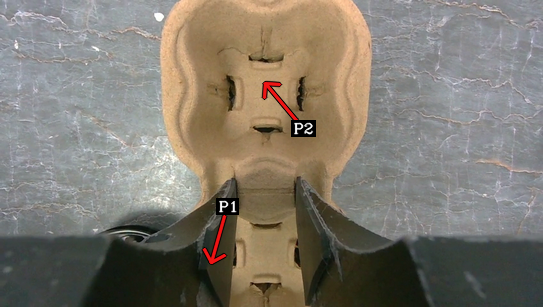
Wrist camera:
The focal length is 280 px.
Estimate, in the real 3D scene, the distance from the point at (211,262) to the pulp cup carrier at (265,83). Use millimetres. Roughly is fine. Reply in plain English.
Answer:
In the real scene, the point at (211,262) and the pulp cup carrier at (265,83) are separated by 135 millimeters, point to point.
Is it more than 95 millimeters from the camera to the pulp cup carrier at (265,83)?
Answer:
yes
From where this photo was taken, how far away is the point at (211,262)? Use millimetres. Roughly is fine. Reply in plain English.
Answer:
The camera is separated from the point at (211,262) by 71 millimeters.
